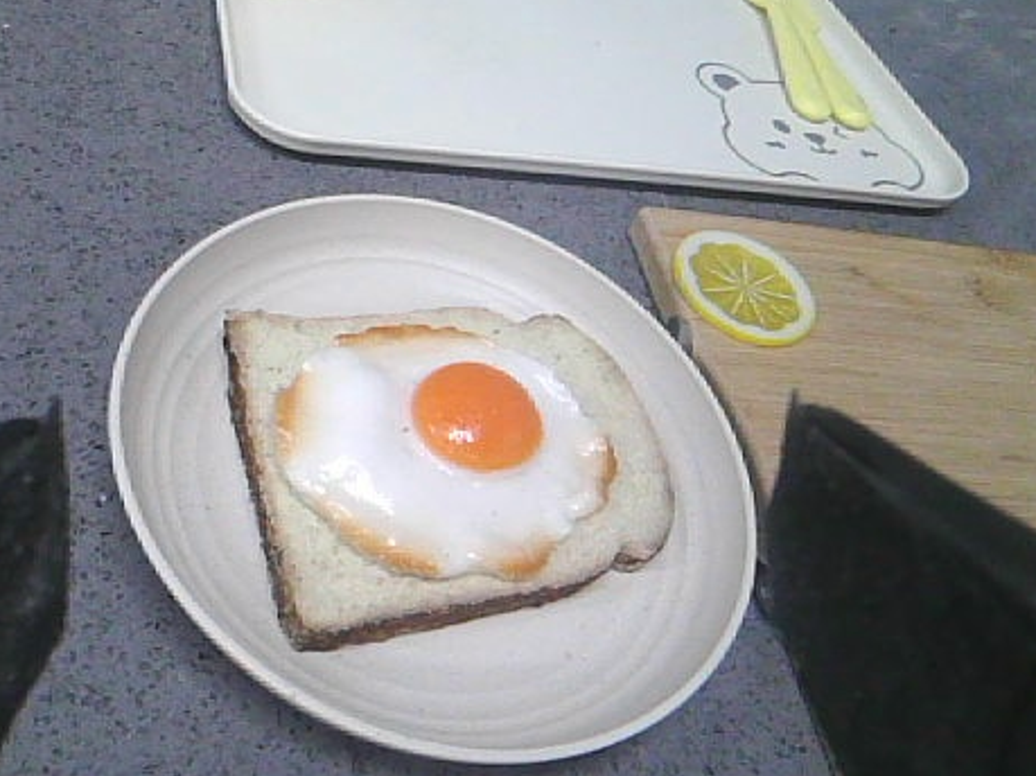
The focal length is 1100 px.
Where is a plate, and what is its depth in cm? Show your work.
Pixel: (551, 682)
Endpoints: (140, 304), (722, 653)
Size in the image = sqrt((722 - 140)^2 + (653 - 304)^2) = 679 px
Actual size: about 19.3 cm
Depth = focal length * actual size / size in the image = 1100 * 19.3 / 679 = 31.3 cm
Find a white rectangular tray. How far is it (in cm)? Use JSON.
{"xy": [540, 28], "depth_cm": 58.0}
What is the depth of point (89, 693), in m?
0.274
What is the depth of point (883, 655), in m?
0.087
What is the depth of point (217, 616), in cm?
28.3
